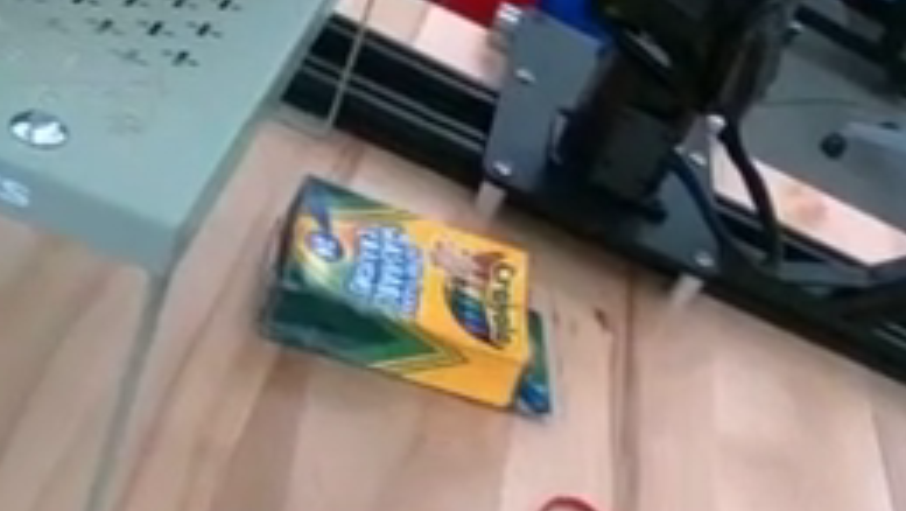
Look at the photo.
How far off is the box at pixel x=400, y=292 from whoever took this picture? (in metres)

0.434 m

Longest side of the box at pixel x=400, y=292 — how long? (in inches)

4.1 in

